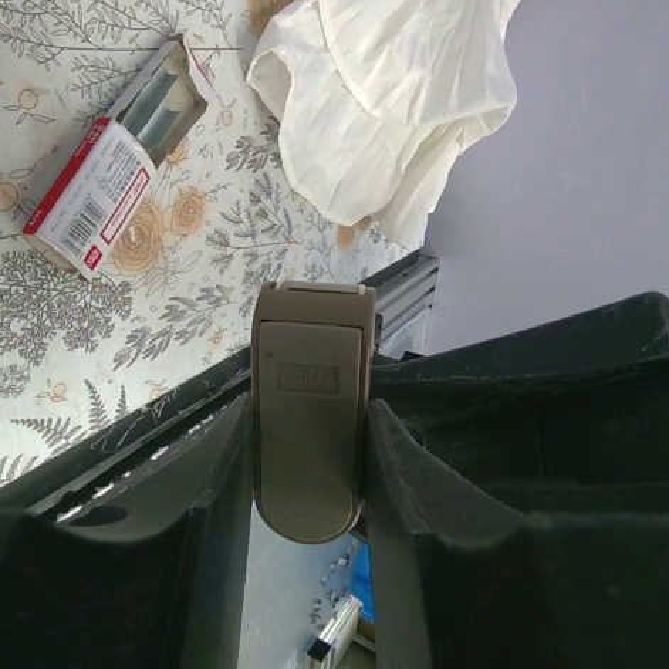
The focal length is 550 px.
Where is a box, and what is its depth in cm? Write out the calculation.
Pixel: (80, 220)
Endpoints: (90, 132), (154, 174)
Size in the image = √((154 − 90)² + (174 − 132)²) = 77 px
Physical size ≈ 3.6 cm
Distance from the camera = focal length × physical size / size in the image = 550 × 3.6 / 77 = 25.7 cm
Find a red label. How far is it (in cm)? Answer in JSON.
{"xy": [51, 199], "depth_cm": 24.0}
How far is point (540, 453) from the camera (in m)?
0.170
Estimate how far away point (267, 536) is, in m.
0.557
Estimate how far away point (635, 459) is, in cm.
15.5
